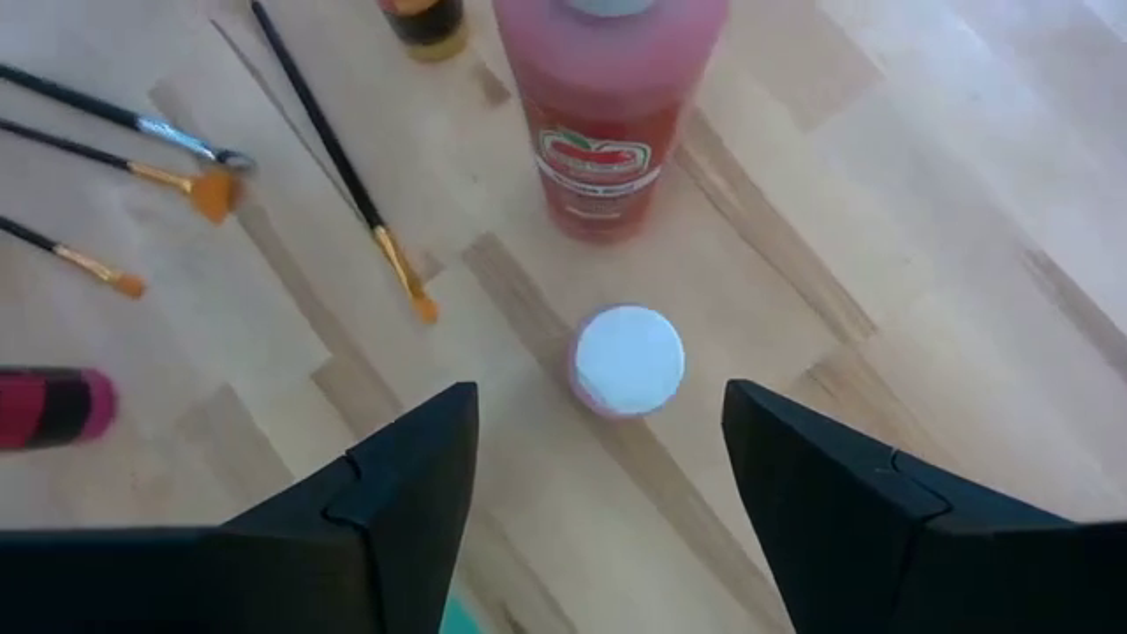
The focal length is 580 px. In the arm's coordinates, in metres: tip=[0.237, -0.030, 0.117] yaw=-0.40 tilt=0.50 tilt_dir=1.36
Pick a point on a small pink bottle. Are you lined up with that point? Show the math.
Small pink bottle: at (629, 360)
Where the gripper would land: (616, 405)
Error right in the picture ≈ 0.004 m
Error up in the picture ≈ 0.010 m
Picture right, in the arm's axes = (cos(yaw), sin(yaw)) = (cos(-0.40), sin(-0.40)) = (0.921, -0.389)
Picture up, in the arm's axes = (-sin(yaw), cos(yaw)) = (0.389, 0.921)
Move = error right × picture right + error up × picture up = 0.004 × (0.921, -0.389) + 0.010 × (0.389, 0.921) = (0.008, 0.008) m
Goal = tip + move = (0.237, -0.030) + (0.008, 0.008) = (0.245, -0.022) m
Length of the move = √(0.008² + 0.008²) = 0.011 m
Lined up (within 0.02 m)? 0.011 < 0.02, so yes
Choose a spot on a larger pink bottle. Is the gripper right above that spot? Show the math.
Larger pink bottle: at (606, 106)
Where the gripper would land: (616, 405)
Error right in the picture ≈ 0.000 m
Error up in the picture ≈ 0.063 m
Picture right, in the arm's axes = (cos(yaw), sin(yaw)) = (cos(-0.40), sin(-0.40)) = (0.921, -0.389)
Picture up, in the arm's axes = (-sin(yaw), cos(yaw)) = (0.389, 0.921)
Move = error right × picture right + error up × picture up = 0.000 × (0.921, -0.389) + 0.063 × (0.389, 0.921) = (0.025, 0.058) m
Goal = tip + move = (0.237, -0.030) + (0.025, 0.058) = (0.262, 0.028) m
Length of the move = √(0.025² + 0.058²) = 0.063 m
Lined up (within 0.02 m)? 0.063 ≥ 0.02, so no
